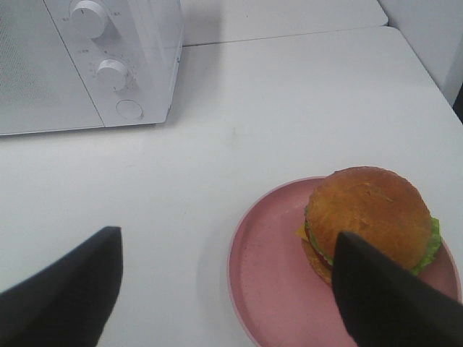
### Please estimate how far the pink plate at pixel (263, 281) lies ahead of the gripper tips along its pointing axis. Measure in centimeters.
18.8 centimeters from the fingertips.

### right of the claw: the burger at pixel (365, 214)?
yes

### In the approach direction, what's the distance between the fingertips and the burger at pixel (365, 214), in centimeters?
Roughly 15.1 centimeters.

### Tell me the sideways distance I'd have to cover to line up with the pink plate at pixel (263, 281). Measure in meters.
Around 0.035 meters to the right.

